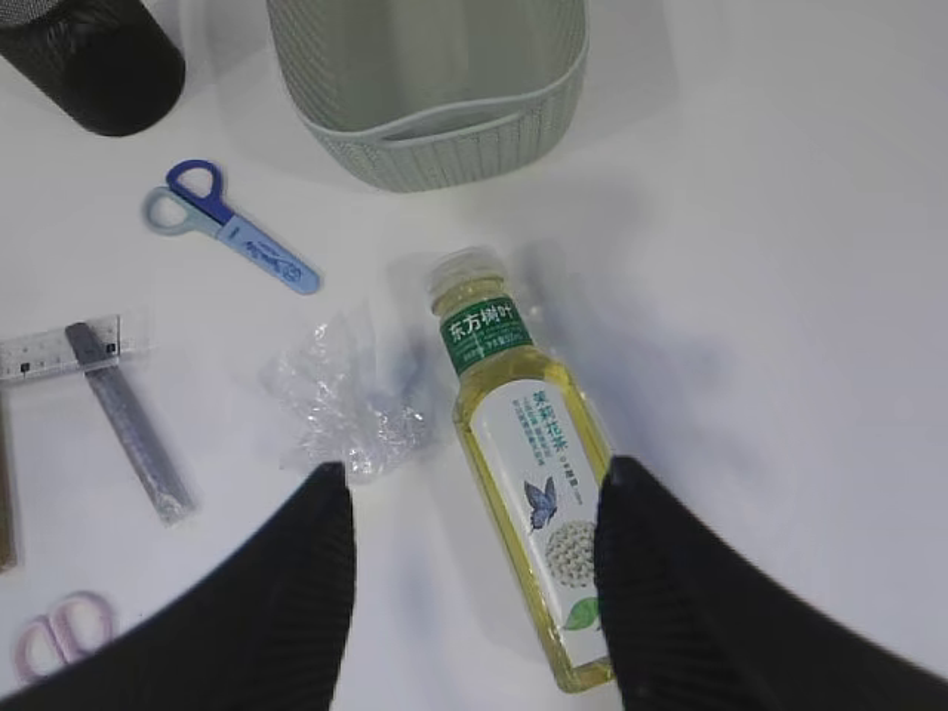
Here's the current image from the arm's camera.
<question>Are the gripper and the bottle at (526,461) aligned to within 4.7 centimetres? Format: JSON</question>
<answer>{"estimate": false}</answer>
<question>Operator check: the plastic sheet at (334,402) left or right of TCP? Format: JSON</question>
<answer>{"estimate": "left"}</answer>
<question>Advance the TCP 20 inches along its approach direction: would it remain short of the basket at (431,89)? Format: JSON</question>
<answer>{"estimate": false}</answer>
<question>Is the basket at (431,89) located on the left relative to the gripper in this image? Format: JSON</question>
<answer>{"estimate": true}</answer>
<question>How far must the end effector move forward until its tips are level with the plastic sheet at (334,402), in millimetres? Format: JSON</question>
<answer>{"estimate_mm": 247}</answer>
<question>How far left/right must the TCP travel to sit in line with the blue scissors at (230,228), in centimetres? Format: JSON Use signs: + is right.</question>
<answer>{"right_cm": -13.4}</answer>
